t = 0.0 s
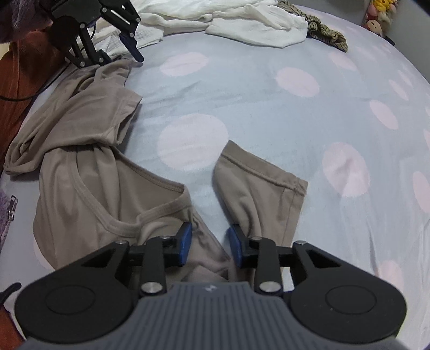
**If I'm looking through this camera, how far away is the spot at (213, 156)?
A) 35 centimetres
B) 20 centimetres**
B)

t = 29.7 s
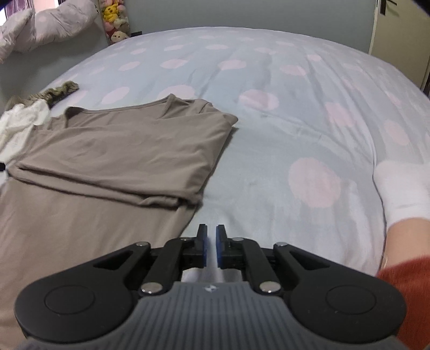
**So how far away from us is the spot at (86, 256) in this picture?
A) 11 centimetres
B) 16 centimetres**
B)

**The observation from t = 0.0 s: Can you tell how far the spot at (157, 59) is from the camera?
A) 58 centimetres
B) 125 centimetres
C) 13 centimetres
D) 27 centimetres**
D)

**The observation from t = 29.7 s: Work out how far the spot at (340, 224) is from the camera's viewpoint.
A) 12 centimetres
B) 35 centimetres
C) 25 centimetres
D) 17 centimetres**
D)

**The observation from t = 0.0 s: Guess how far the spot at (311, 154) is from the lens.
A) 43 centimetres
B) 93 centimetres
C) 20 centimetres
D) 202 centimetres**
C)

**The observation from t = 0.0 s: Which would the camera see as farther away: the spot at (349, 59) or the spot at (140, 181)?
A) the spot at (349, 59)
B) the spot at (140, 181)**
A)

